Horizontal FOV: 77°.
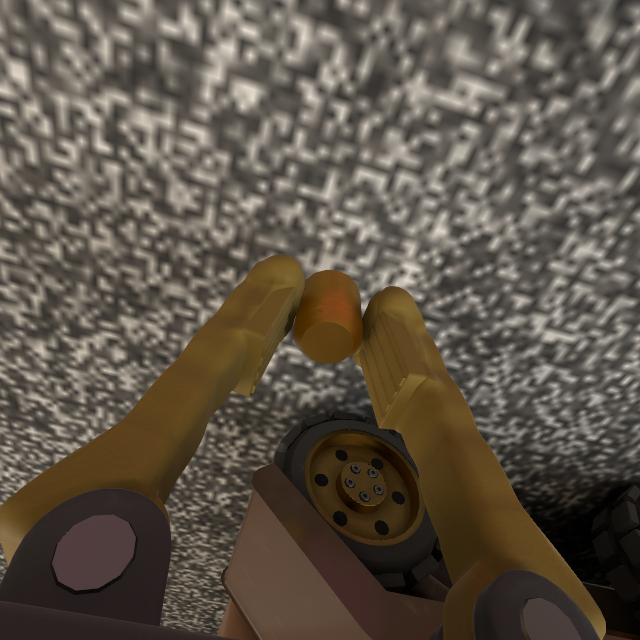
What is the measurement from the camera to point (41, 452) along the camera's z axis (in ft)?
0.939

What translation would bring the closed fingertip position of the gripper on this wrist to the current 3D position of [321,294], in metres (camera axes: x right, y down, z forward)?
(-0.003, -0.004, -0.011)

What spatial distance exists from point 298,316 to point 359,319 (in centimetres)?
1.9

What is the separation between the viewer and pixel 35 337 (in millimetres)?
228

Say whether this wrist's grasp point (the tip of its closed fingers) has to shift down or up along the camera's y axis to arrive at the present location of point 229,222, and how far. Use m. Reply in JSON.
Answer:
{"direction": "up", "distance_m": 0.042}

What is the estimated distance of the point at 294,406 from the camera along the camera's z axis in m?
0.251

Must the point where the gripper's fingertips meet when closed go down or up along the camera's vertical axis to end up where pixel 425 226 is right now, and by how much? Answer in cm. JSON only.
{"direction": "up", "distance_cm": 3.9}

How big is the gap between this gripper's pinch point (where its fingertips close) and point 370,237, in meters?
0.065

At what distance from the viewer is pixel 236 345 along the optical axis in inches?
3.69

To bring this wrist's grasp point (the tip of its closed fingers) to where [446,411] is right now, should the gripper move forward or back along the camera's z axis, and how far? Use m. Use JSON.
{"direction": "back", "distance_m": 0.040}

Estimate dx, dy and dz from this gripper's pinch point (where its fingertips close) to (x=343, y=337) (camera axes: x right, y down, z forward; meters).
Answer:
(0.004, 0.009, -0.016)

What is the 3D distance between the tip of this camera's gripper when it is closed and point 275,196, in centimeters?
7.1

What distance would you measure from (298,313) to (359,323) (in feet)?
0.064

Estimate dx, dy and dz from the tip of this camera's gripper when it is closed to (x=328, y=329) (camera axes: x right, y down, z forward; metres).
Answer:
(-0.001, 0.007, -0.017)

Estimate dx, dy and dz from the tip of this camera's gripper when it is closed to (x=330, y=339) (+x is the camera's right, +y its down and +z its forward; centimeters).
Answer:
(0.0, 1.0, -1.5)

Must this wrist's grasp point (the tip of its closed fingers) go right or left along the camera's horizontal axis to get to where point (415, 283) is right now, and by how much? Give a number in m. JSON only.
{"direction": "right", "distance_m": 0.044}

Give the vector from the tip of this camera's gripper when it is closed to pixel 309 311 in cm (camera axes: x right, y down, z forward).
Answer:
(-0.7, 0.1, -1.6)

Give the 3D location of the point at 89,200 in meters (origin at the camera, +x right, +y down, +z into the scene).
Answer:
(-0.106, -0.055, 0.182)

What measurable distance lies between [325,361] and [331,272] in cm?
3.2

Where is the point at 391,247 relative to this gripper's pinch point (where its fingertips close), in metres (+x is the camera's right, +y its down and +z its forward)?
(0.031, -0.031, 0.054)
